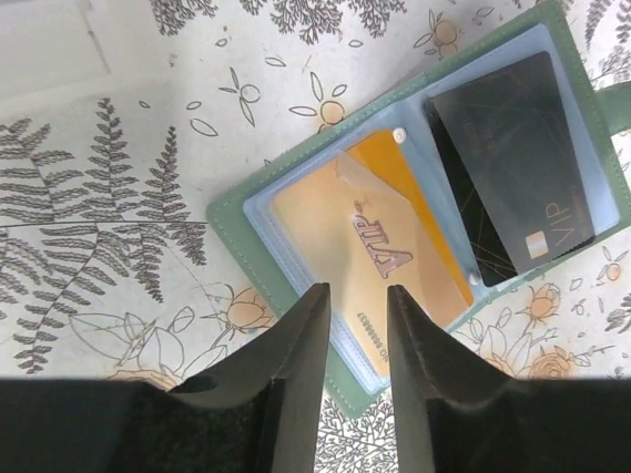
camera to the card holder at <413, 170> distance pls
18.4 centimeters.
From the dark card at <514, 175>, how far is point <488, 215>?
1.9 centimeters.
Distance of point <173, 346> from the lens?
17.8 centimeters.
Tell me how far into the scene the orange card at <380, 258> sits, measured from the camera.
18.7 centimeters.
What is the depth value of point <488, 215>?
18.8 centimeters.
